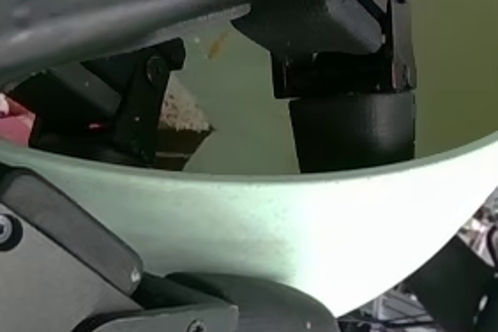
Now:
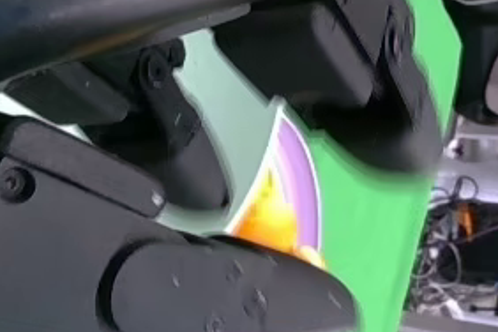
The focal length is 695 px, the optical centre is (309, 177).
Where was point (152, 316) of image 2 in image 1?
on the gripper
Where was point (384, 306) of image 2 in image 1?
out of view
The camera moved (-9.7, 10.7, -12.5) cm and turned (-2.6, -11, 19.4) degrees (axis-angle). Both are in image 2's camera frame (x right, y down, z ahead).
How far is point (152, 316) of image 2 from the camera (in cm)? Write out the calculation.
In image 1: it moves with the camera, so can't triangulate
Depth by eye ~ 10.9 cm
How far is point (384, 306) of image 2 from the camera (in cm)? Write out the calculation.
In image 1: out of view, so can't triangulate
Depth by eye ~ 75.0 cm
